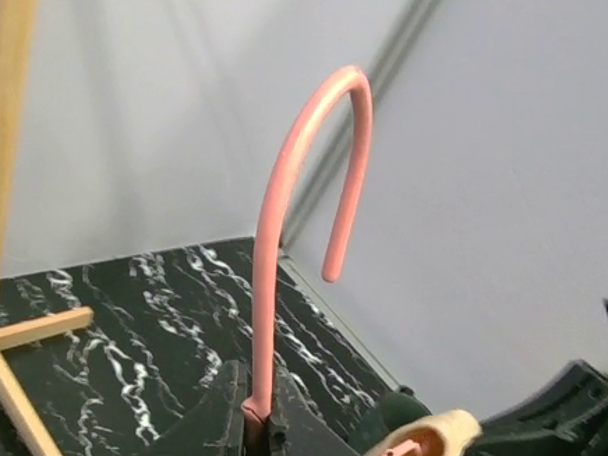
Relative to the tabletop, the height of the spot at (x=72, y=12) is 0.329 m.
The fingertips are 0.413 m off the tabletop.
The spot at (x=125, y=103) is 0.242 m above the tabletop.
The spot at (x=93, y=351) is 0.000 m above the tabletop.
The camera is 0.517 m above the tabletop.
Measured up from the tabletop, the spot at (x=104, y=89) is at 0.257 m.
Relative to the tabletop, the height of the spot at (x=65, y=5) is 0.333 m.
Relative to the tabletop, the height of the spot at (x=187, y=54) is 0.306 m.
